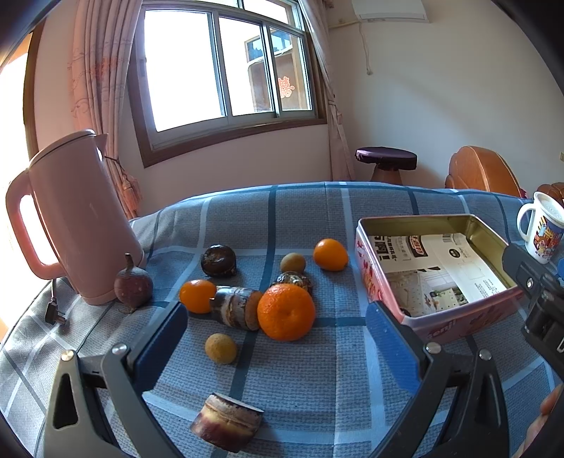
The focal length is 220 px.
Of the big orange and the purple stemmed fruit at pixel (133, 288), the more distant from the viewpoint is the purple stemmed fruit.
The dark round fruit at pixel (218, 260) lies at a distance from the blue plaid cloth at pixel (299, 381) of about 162mm.
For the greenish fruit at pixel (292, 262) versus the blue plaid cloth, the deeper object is the greenish fruit.
